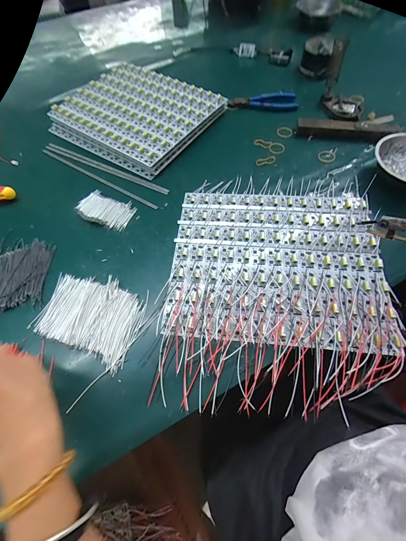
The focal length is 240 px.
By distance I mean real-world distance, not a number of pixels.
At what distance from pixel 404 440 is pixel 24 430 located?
1.121 ft

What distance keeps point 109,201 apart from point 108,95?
0.999 ft

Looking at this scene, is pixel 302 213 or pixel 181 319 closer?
pixel 181 319

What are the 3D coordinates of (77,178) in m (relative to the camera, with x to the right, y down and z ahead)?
(-0.236, -0.174, 0.451)

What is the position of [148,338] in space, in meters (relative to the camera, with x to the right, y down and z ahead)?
(-0.068, 0.086, 0.302)

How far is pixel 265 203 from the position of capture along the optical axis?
1.274 feet

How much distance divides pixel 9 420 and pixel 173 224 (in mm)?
297

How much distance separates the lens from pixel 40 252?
0.367 metres

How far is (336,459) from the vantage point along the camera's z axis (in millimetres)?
248

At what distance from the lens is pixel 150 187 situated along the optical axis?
43.1 cm

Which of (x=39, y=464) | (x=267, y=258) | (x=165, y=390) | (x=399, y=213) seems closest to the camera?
(x=39, y=464)

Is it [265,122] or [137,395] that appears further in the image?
[265,122]

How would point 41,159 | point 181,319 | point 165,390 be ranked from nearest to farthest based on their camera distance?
point 165,390, point 181,319, point 41,159

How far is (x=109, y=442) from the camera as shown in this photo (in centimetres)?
25.3

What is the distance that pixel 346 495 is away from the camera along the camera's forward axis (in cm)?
20.6

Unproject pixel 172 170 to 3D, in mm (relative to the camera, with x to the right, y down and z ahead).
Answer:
(-58, -189, 454)

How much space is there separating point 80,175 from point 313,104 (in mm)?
516

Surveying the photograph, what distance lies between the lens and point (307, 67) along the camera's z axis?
1.847 feet

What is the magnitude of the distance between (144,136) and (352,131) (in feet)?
1.290

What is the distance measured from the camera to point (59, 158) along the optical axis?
0.483m

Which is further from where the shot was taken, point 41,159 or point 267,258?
point 41,159

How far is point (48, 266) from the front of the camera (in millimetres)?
356

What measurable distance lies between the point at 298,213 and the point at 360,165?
0.167m
